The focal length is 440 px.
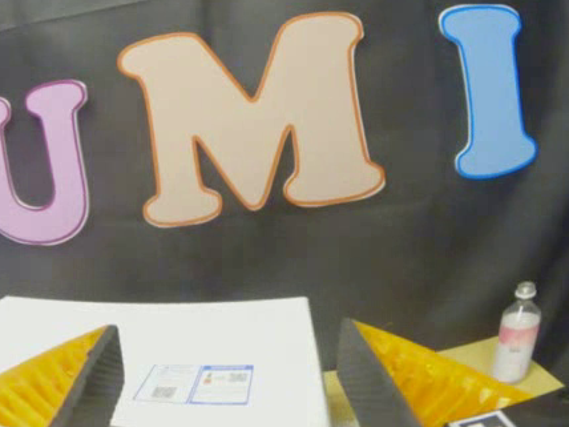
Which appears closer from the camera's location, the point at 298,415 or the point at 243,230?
the point at 298,415

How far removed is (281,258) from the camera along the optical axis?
2.047 feet

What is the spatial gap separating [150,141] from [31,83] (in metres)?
0.242

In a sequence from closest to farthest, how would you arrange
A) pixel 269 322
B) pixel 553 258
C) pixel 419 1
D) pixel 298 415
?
pixel 298 415, pixel 269 322, pixel 419 1, pixel 553 258

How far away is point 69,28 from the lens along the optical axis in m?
0.551

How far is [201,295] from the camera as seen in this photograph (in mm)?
635

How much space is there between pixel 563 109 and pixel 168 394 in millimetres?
710

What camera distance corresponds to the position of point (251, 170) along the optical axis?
59.3cm

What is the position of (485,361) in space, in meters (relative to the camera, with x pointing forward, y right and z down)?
(0.629, 0.345, 0.293)

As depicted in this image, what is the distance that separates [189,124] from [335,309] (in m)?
0.384

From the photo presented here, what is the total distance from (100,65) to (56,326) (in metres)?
0.432

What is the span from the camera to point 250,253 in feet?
2.039

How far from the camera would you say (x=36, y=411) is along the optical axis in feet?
0.277

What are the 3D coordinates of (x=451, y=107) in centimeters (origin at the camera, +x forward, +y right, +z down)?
(58.3, 25.3, -16.8)

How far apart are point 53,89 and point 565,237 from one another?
2.978ft

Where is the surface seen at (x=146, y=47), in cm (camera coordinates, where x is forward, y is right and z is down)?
(55.6, -19.9, -27.4)

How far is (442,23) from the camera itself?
1.816 ft

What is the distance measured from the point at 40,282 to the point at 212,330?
40.4 cm

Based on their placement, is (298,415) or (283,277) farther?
(283,277)

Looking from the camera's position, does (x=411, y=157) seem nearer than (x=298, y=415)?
No

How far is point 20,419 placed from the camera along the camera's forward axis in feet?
0.258

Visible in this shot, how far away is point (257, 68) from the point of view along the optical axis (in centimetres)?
56.4

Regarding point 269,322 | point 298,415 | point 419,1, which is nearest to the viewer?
point 298,415
